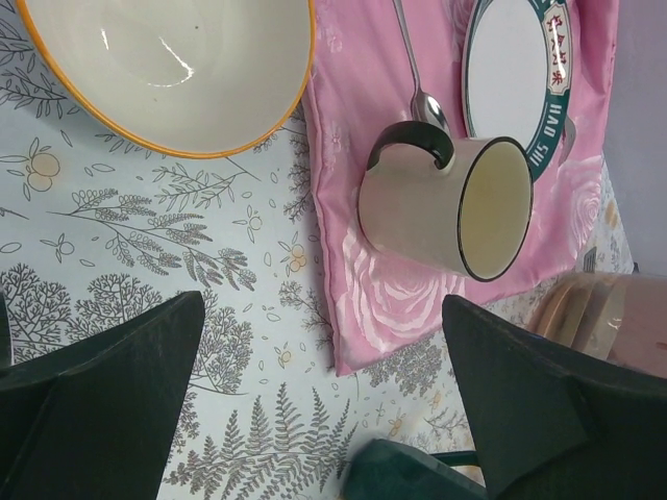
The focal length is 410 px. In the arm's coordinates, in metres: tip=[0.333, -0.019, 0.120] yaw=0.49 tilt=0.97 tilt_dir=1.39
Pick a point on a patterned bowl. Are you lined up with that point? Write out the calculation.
Patterned bowl: at (195, 78)
Spot straight below the gripper: (200, 262)
Gap right in the picture ≈ -0.009 m
Gap up in the picture ≈ 0.090 m
Picture right, in the arm's axes = (cos(yaw), sin(yaw)) = (cos(0.49), sin(0.49)) = (0.882, 0.471)
Picture up, in the arm's axes = (-sin(yaw), cos(yaw)) = (-0.471, 0.882)
Move = gap right · picture right + gap up · picture up = -0.009 · (0.882, 0.471) + 0.090 · (-0.471, 0.882) = (-0.050, 0.075) m
New position = tip + move = (0.333, -0.019) + (-0.050, 0.075) = (0.283, 0.056) m
Length of the move = √((-0.050)² + 0.075²) = 0.090 m
Lined up (within 0.02 m)? 0.090 ≥ 0.02, so no
